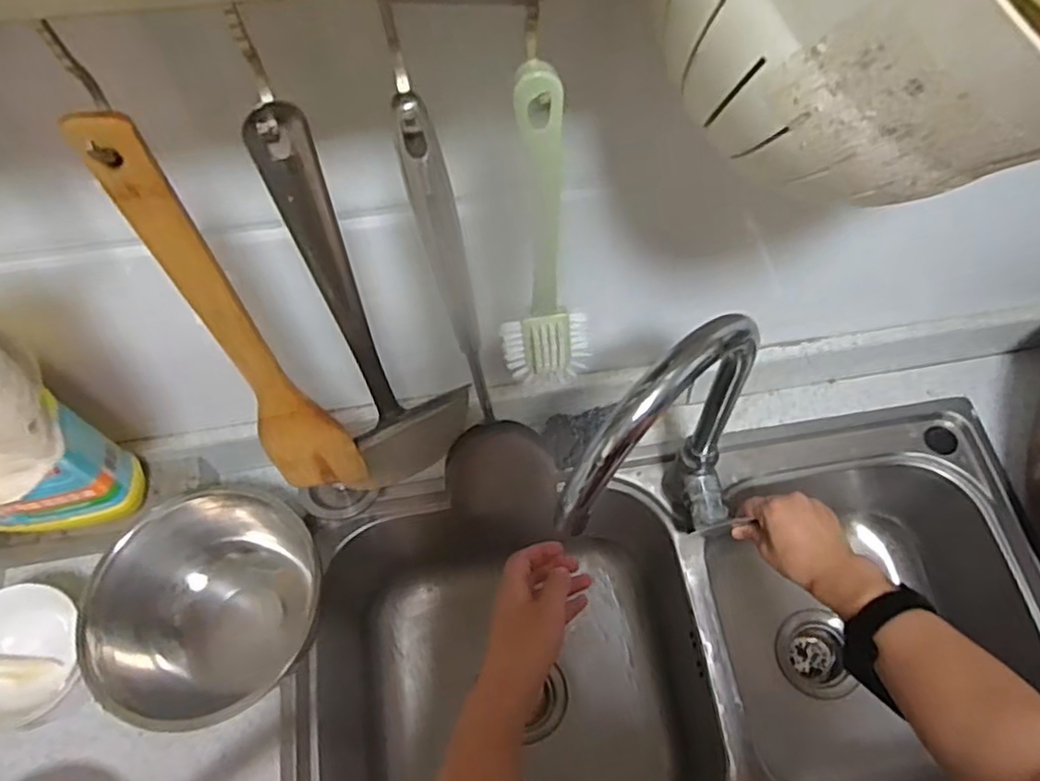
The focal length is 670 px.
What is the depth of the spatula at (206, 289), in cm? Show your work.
Edge pixels: (78, 111), (337, 487)
Physical size across the view: about 26.6 cm
Size in pixels = sqrt((337 - 78)^2 + (487 - 111)^2) = 457 px
Distance = focal length * physical size / size in pixels = 670 * 26.6 / 457 = 39.0 cm
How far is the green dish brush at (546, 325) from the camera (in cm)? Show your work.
Edge pixels: (519, 69), (548, 385)
Physical size across the view: about 17.6 cm
Size in pixels = sqrt((548 - 519)^2 + (385 - 69)^2) = 317 px
Distance = focal length * physical size / size in pixels = 670 * 17.6 / 317 = 37.2 cm
